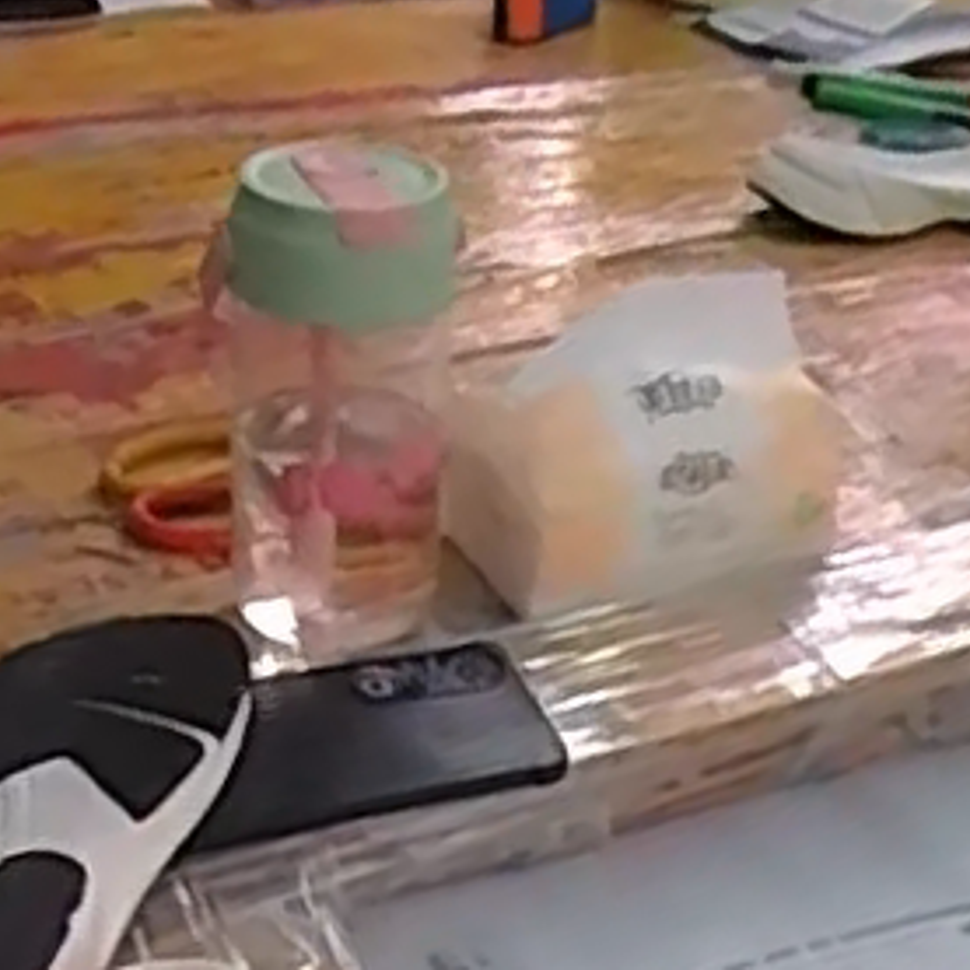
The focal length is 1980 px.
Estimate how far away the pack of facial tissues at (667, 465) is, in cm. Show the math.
Opposite edges: (441, 521), (836, 414)
Actual span ≈ 16.7 cm
Apparent span = √((836 − 441)² + (521 − 414)²) = 409 px
Distance from the camera = focal length × actual span ÷ apparent span = 1980 × 16.7 ÷ 409 = 80.8 cm
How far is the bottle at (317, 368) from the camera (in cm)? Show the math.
Opposite edges: (344, 142), (307, 661)
Actual span ≈ 20.1 cm
Apparent span = √((344 − 307)² + (661 − 142)²) = 520 px
Distance from the camera = focal length × actual span ÷ apparent span = 1980 × 20.1 ÷ 520 = 76.5 cm
